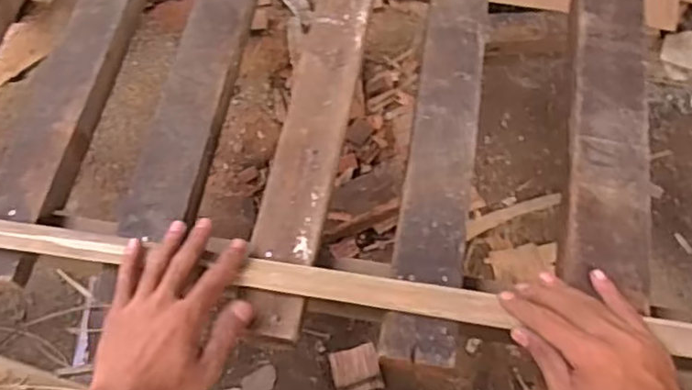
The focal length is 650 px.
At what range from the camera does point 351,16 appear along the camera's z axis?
0.686 metres

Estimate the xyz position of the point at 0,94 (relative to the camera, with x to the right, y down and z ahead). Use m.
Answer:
(-0.584, -0.169, 1.037)

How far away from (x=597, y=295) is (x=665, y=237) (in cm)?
47.4

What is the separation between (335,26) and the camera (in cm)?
67.8

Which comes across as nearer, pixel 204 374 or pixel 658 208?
pixel 204 374

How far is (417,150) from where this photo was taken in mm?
600

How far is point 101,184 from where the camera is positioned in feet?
3.173

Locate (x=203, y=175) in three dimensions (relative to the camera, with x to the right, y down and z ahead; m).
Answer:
(-0.141, -0.019, 0.623)

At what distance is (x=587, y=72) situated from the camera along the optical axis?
0.643 metres

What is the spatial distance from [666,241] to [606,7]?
40.8cm

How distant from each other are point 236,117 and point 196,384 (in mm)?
594

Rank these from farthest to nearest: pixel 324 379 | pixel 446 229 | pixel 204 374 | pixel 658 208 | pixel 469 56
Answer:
pixel 658 208, pixel 324 379, pixel 469 56, pixel 446 229, pixel 204 374

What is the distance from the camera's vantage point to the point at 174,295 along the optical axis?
20.00 inches

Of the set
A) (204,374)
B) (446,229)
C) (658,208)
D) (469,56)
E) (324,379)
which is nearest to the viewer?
(204,374)

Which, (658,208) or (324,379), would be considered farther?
(658,208)

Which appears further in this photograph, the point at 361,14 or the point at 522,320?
the point at 361,14

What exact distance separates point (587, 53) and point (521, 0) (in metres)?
0.472

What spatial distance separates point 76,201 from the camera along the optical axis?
0.938m

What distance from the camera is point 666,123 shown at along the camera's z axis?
1.015m

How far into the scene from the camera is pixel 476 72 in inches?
25.37

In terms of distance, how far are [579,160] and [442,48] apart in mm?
170

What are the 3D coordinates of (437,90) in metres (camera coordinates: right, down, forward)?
(0.086, -0.101, 0.636)

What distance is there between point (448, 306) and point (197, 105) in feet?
1.026
